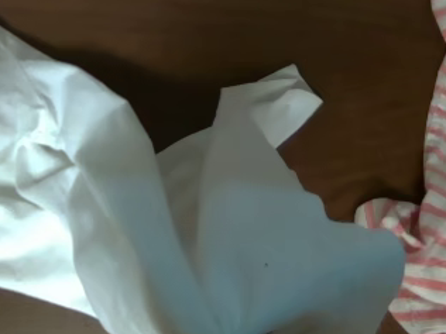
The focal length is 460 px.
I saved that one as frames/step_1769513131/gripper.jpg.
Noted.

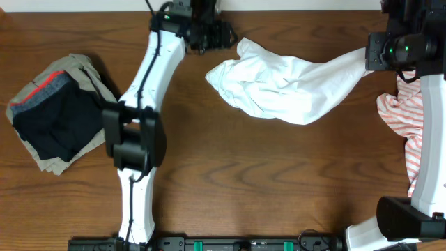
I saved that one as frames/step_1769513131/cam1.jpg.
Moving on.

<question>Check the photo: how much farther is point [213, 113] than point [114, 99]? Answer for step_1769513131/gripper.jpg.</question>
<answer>About 2.8 inches.</answer>
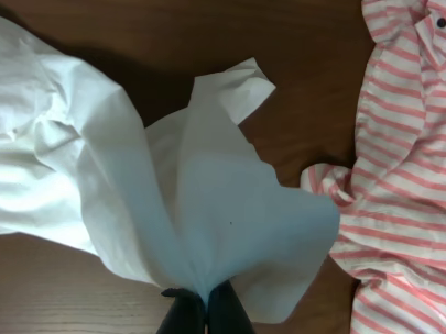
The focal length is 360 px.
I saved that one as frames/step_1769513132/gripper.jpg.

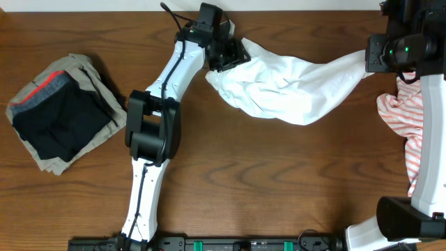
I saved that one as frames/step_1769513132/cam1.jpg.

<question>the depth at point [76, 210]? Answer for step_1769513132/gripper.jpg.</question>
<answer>15.0 inches or so.</answer>
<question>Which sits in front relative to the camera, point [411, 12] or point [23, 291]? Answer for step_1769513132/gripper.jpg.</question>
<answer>Closer: point [23, 291]</answer>
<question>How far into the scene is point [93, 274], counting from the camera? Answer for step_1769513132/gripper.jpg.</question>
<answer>It's about 15.9 inches away.</answer>
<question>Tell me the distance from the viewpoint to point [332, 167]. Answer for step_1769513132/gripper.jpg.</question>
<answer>That's 17.0 inches.</answer>
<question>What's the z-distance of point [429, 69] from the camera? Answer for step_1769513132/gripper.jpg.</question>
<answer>Estimated at 17.9 inches.</answer>
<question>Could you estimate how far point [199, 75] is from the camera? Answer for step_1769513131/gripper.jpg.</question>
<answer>About 17.7 inches.</answer>
